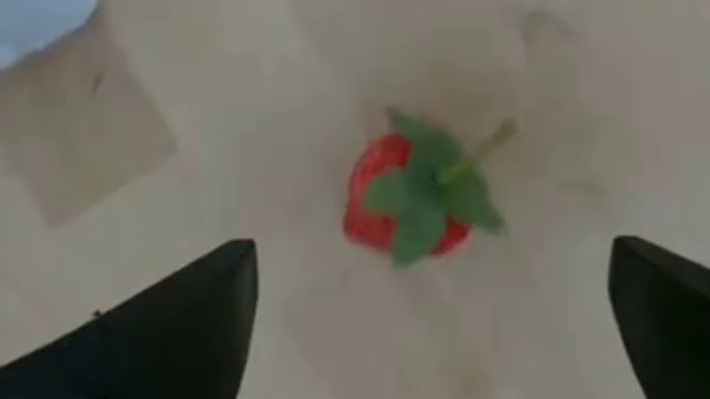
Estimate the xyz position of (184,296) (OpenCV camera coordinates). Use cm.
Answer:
(-2.2, 1.2, 8.2)

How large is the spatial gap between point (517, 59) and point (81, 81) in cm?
12.3

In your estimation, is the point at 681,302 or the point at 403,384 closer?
the point at 681,302

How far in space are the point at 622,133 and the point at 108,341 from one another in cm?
14.5

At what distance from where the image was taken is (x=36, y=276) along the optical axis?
7.74 inches

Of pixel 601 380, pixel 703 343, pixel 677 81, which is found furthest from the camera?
pixel 601 380

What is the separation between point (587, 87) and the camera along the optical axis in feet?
0.549

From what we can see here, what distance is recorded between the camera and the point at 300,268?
0.187m

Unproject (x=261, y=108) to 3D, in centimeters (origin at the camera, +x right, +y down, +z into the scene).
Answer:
(-2.6, -2.6, 17.6)

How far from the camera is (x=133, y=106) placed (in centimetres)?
18.0

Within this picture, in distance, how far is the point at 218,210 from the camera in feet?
0.605

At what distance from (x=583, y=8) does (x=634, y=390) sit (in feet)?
0.365

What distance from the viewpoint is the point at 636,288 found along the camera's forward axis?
0.095 meters

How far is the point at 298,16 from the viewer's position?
16.9cm

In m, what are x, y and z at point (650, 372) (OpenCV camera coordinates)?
(0.043, 0.025, 0.093)

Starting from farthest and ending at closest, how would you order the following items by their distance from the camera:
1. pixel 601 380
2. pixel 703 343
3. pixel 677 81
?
1. pixel 601 380
2. pixel 677 81
3. pixel 703 343

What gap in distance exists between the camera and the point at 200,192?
18.4 cm

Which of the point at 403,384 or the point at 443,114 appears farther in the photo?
the point at 403,384

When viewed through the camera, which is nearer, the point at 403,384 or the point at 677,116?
the point at 677,116

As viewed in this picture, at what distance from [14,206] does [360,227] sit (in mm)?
109

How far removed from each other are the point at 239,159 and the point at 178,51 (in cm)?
3.4

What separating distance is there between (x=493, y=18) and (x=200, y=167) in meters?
0.092

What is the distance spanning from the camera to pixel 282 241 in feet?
0.607
